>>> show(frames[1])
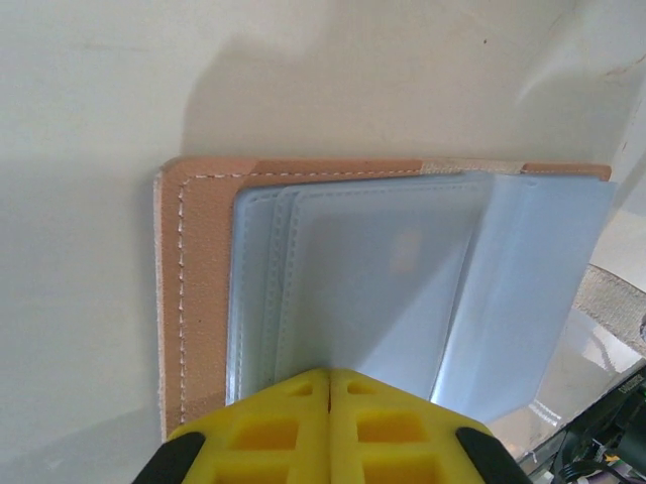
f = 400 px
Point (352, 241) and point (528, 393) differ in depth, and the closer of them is point (352, 241).
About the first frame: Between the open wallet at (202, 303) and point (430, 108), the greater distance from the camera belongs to point (430, 108).
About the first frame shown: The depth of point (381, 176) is 86 mm.
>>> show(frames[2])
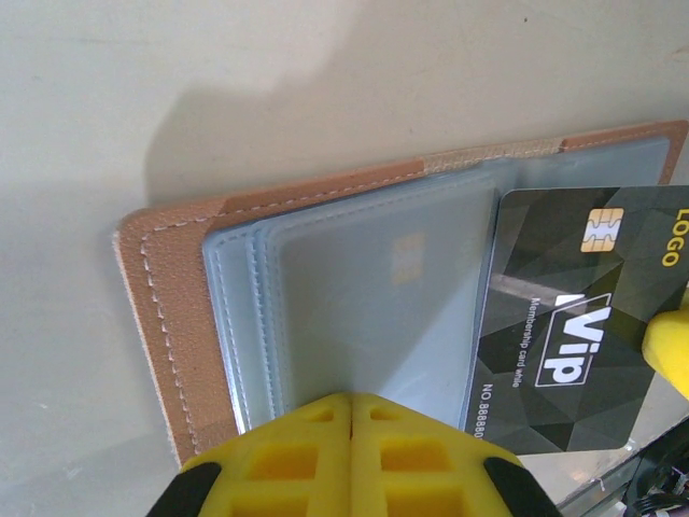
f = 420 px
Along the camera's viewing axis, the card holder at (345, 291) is 83 mm out.
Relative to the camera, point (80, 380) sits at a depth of 71 mm.
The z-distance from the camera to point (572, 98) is 107 mm.
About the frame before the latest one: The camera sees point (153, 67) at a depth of 58 mm.
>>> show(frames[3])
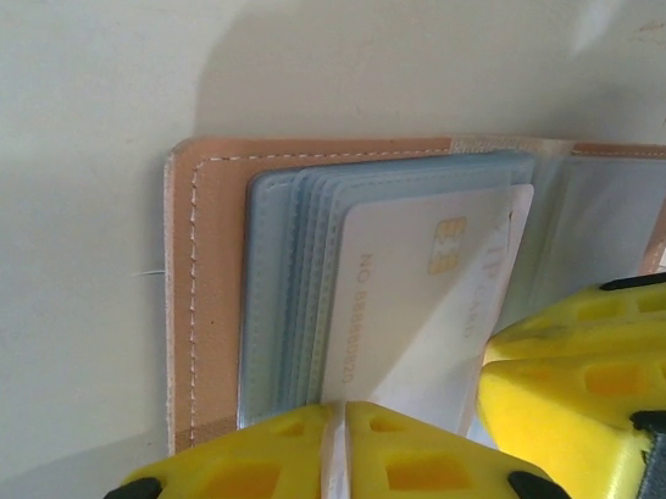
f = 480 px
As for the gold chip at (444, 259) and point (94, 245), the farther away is the gold chip at (444, 259).
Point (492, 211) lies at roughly 99 mm from the camera.
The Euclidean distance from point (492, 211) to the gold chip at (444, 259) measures 15 mm.
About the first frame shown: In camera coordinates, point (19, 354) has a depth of 62 mm.
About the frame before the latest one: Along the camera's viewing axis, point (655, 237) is 107 mm out.
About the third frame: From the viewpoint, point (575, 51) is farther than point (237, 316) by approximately 37 mm.
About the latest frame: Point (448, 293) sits 101 mm from the camera.
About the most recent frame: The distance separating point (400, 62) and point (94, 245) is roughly 61 mm.
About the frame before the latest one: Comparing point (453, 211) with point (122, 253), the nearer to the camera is point (122, 253).
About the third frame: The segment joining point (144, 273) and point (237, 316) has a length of 17 mm.
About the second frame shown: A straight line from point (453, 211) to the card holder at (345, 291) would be 29 mm long.
